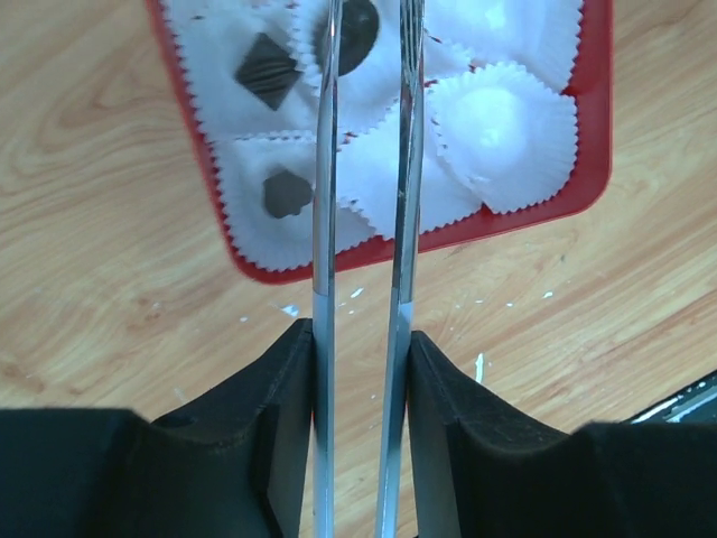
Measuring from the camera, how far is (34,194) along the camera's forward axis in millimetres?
253

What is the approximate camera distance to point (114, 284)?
27.7 centimetres

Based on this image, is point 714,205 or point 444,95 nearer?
point 444,95

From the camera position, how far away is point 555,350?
1.087 feet

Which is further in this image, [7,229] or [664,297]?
[664,297]

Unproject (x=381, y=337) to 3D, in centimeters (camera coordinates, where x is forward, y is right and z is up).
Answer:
(31.2, 1.5, -4.4)

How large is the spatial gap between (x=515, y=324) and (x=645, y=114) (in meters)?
0.147

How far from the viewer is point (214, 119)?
22.3 centimetres

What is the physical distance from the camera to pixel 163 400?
12.22 inches

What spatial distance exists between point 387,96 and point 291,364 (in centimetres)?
16.7

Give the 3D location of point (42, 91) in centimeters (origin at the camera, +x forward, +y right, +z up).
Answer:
(23.6, -15.4, 8.6)

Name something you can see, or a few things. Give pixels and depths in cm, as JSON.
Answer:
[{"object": "round dark chocolate", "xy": [362, 28], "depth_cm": 22.3}]

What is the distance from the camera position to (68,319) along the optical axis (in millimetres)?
282

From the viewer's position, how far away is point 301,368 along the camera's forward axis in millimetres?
107

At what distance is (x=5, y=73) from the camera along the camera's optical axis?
231mm

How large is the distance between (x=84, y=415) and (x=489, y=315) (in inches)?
11.78

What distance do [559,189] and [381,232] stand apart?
0.326 ft

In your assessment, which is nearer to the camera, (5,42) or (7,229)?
(5,42)
